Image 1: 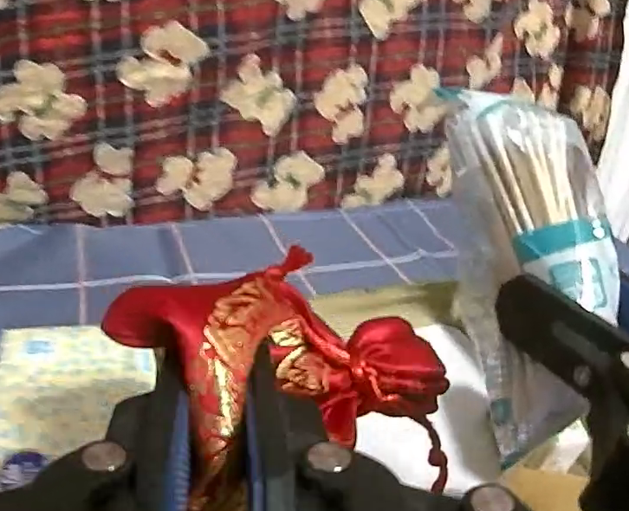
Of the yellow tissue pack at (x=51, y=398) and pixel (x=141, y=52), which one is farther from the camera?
pixel (x=141, y=52)
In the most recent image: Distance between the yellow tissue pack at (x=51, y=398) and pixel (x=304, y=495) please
0.177 metres
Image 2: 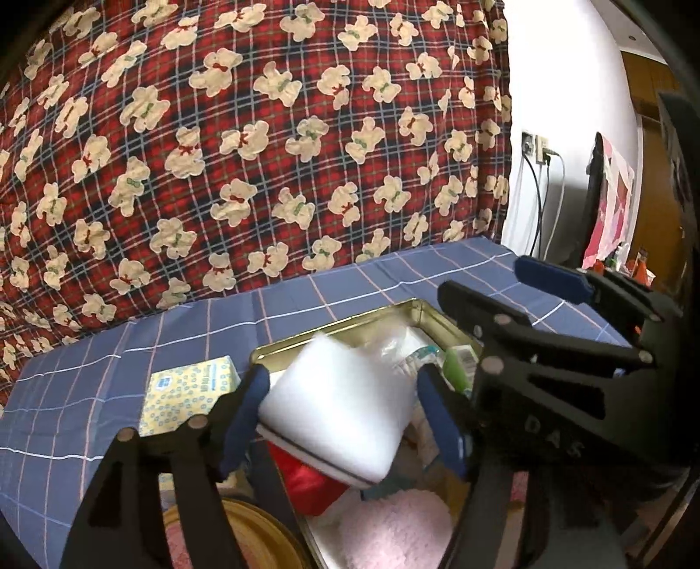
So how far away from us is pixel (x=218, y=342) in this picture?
0.332 metres
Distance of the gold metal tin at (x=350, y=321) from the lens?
0.280 metres
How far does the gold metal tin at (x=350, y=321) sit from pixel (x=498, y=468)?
0.231 metres
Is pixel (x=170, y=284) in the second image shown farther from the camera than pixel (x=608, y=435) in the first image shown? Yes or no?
yes
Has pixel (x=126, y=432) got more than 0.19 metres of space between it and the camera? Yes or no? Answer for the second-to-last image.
no
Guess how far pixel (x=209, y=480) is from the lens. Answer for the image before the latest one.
0.096 metres
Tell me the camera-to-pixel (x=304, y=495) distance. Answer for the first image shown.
0.078 metres
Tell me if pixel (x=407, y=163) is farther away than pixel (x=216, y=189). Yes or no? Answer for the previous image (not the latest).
yes
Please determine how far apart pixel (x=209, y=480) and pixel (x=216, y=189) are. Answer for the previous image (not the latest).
0.435 metres
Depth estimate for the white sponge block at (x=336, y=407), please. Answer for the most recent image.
0.106 metres
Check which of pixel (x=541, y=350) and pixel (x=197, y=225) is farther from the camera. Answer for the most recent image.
pixel (x=197, y=225)
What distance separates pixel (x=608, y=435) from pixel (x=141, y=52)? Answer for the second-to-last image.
0.419 metres
